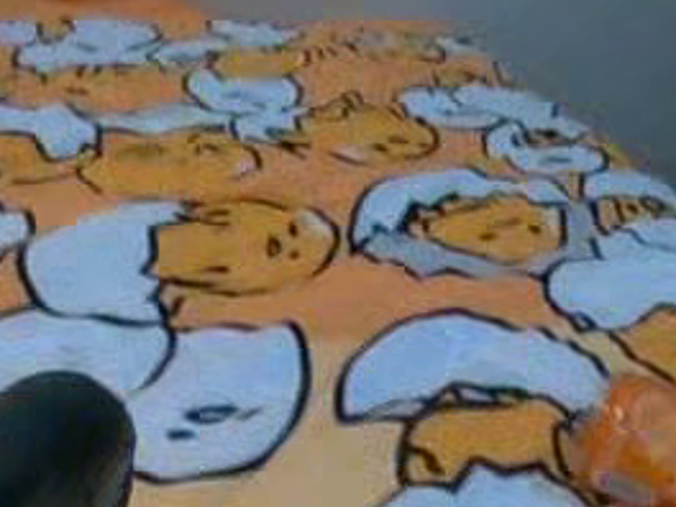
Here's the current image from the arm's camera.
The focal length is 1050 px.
distance from camera to point (249, 126): 84.9cm.
3D distance between point (152, 11) and point (221, 275): 66.3cm.
camera distance difference point (152, 11) vs point (221, 275): 58.8cm.
est. distance point (490, 180) to point (121, 198): 26.4cm.
point (490, 180)/point (126, 34) closer to camera: Point (490, 180).
point (428, 167) observed depth: 78.7cm.
